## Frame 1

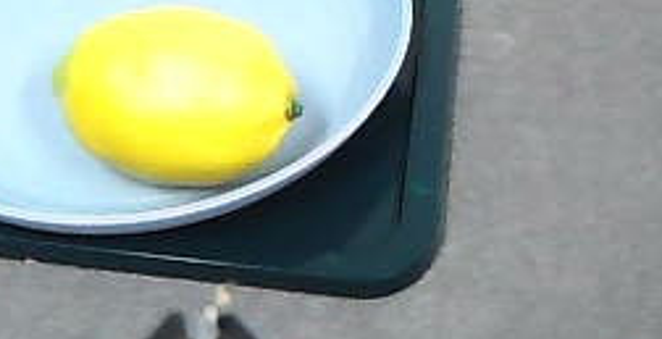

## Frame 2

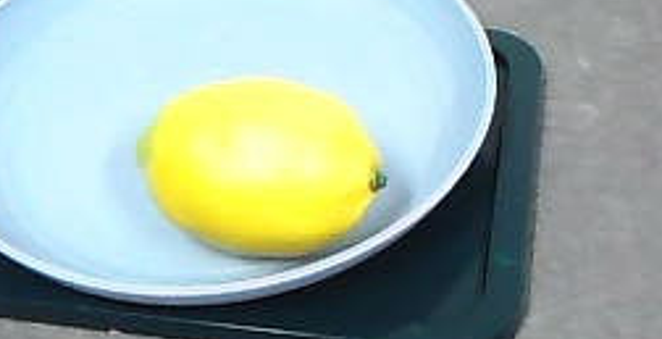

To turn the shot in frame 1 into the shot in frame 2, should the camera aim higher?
yes

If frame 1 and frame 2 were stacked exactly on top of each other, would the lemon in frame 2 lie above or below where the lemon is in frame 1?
below

